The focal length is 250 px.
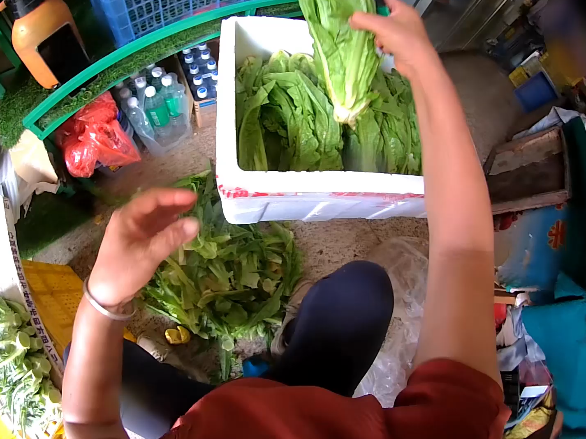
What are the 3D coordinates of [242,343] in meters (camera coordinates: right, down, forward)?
(-0.144, 0.375, 0.688)

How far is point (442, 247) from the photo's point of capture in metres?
0.249

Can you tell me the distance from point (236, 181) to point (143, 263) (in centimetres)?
17.4

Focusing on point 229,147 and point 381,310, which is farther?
point 381,310

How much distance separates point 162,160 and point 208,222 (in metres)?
0.310

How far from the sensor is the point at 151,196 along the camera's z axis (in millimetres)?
206

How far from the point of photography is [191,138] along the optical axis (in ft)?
2.613

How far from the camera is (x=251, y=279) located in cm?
66.6

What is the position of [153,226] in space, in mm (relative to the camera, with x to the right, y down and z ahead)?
(-147, 6, 240)

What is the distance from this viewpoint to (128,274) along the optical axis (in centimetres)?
17.5

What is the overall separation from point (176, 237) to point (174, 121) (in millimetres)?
755

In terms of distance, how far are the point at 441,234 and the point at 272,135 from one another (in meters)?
0.360

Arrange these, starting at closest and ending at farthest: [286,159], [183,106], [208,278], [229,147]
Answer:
[229,147]
[286,159]
[208,278]
[183,106]

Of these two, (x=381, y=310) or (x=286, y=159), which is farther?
(x=286, y=159)

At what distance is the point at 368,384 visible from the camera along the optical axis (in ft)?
2.187

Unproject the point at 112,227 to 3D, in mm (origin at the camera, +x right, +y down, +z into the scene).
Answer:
(-158, 5, 181)

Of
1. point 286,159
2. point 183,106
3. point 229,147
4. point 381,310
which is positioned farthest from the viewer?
point 183,106

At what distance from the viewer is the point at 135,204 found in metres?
0.196

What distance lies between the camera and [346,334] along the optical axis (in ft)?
1.194

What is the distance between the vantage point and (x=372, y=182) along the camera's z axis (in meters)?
0.373

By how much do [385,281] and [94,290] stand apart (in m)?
0.392

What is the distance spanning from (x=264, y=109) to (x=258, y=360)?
675mm
